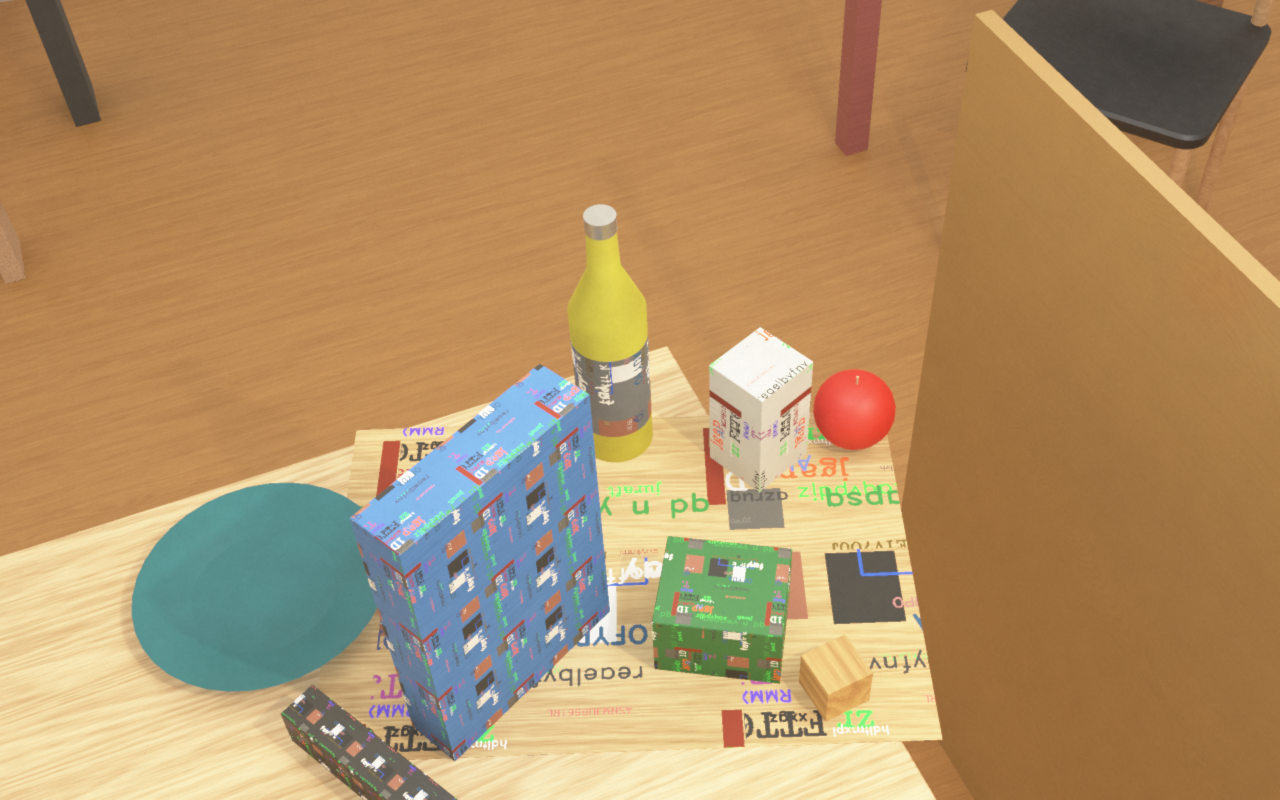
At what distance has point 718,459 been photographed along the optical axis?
149.2 centimetres

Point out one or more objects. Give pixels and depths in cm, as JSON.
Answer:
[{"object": "box", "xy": [489, 558], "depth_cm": 115.4}]

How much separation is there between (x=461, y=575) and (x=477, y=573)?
21 mm

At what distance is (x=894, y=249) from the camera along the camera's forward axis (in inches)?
116.52

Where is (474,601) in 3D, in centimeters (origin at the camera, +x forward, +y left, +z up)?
(116.8, 13.3, -16.2)

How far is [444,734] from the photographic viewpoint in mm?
1247

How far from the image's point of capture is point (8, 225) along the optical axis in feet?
9.832

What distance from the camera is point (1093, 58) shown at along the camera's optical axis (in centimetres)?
259.9

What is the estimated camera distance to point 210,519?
4.768ft

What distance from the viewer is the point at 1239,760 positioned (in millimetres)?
1425

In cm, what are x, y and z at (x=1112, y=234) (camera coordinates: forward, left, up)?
(135.6, -44.2, 15.5)

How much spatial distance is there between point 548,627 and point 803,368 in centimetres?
34.9

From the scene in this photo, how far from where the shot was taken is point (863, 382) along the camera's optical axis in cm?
146.1

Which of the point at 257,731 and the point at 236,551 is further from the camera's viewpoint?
the point at 236,551

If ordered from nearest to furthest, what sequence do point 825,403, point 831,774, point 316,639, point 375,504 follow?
point 375,504
point 831,774
point 316,639
point 825,403

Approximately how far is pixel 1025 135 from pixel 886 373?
51.16 inches

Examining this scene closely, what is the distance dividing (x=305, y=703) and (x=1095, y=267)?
842mm

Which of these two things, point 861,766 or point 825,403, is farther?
point 825,403
